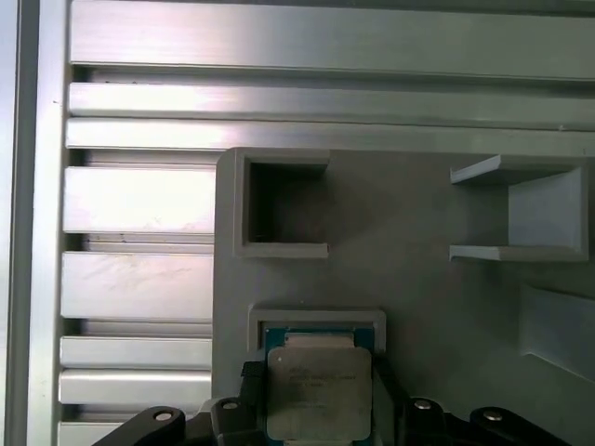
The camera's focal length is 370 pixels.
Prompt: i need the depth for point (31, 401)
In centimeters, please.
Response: It's 17.0 centimeters away.

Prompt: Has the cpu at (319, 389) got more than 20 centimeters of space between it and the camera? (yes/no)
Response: No.

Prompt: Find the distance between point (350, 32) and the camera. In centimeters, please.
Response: About 17.6 centimeters.

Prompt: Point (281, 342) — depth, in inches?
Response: I'd say 5.9 inches.

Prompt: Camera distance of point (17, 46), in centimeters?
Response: Roughly 17.2 centimeters.

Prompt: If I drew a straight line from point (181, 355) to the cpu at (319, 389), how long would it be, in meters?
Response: 0.068 meters

